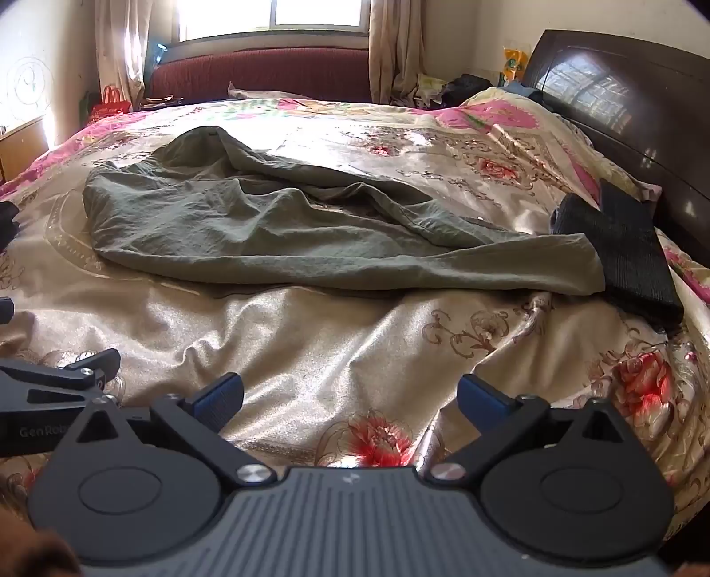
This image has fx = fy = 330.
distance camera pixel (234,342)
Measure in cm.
approximately 21.6 centimetres
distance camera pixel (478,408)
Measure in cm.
approximately 10.4 centimetres
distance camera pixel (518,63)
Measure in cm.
approximately 121.2 centimetres
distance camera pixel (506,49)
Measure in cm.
approximately 125.5 centimetres
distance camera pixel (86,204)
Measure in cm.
approximately 32.6 centimetres
